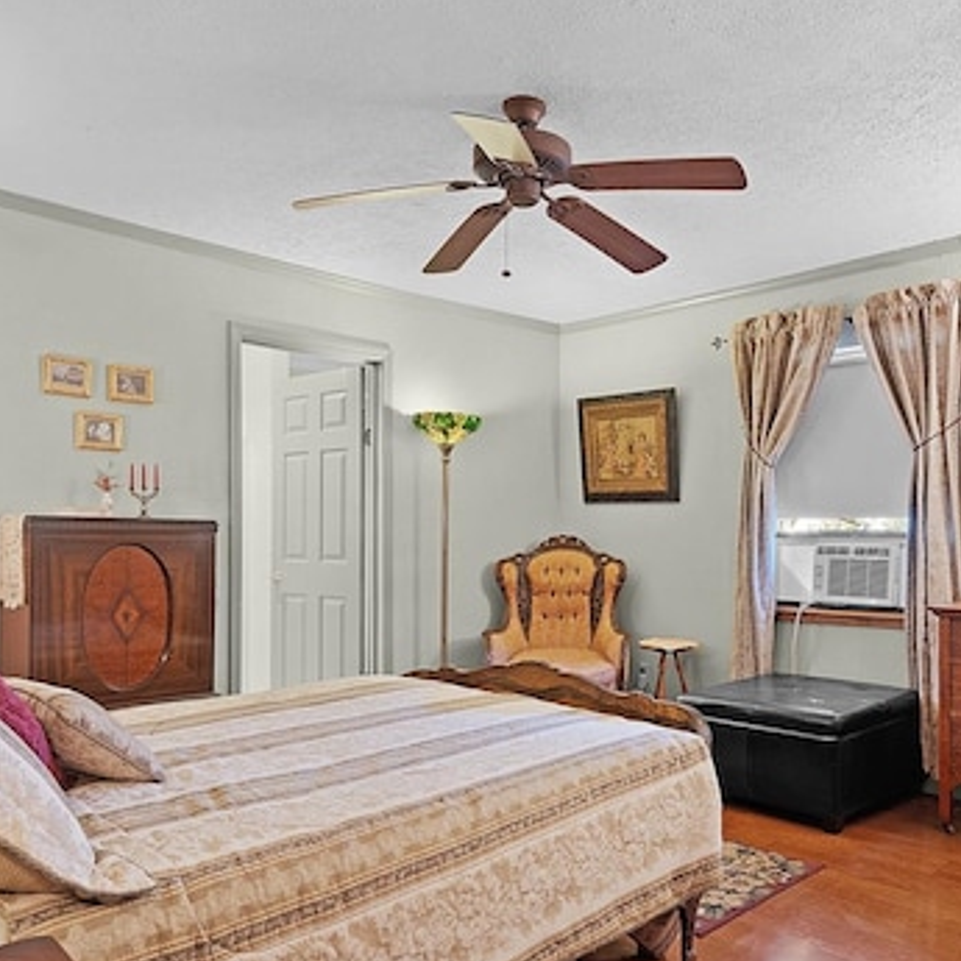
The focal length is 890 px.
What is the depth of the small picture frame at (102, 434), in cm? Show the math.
Endpoints: (73, 431), (125, 431)
Actual size ≈ 22.7 cm
Apparent size = 125 - 73 = 52 px
Distance from the camera = focal length * actual size / apparent size = 890 * 22.7 / 52 = 388.5 cm
